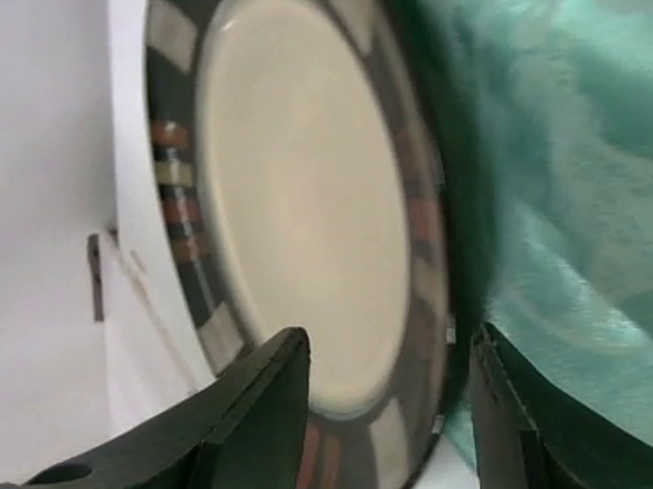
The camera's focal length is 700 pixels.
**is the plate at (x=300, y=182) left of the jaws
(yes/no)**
yes

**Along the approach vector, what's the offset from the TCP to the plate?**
10.0 cm

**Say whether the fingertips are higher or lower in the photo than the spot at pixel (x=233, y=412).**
higher

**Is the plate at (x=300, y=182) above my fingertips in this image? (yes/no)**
yes

